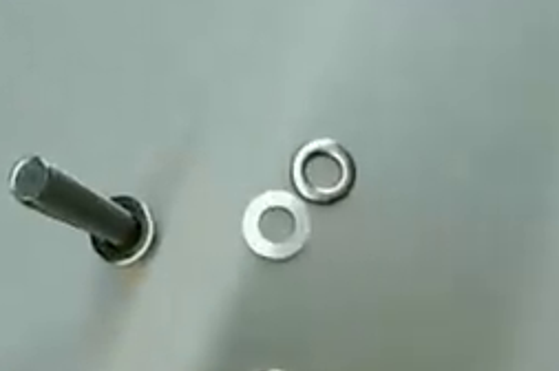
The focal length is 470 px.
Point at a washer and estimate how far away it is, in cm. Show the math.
Location: (321, 195)
Endpoints: (290, 172), (354, 172)
Size in pixels = 354 - 290 = 64 px
Physical size ≈ 2.0 cm
Depth = focal length * physical size / size in pixels = 470 * 2.0 / 64 = 14.7 cm
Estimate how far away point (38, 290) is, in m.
0.14
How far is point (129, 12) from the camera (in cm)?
15.8
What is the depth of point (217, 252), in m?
0.14
